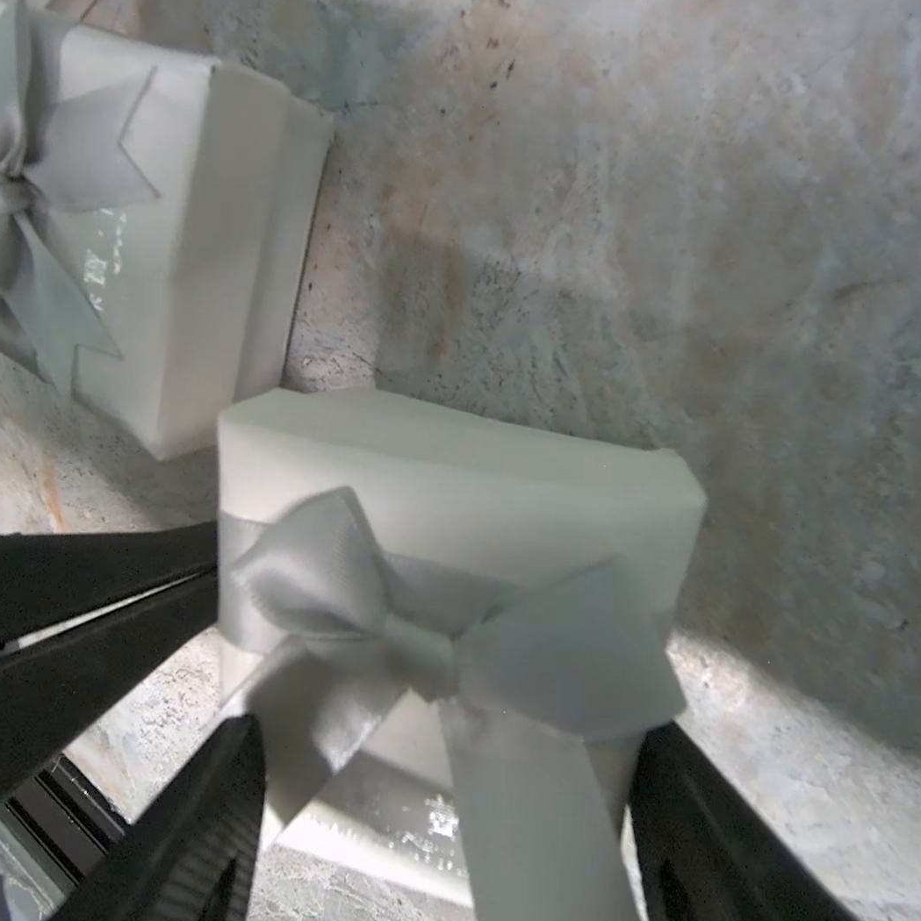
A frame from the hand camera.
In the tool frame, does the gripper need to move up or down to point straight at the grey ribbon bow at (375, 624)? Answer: Up.
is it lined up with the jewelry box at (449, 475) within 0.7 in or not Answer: No.
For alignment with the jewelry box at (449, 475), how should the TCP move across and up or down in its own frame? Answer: Right by 0.1 in, then up by 1.6 in.
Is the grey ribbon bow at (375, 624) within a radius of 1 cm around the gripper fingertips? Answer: No.
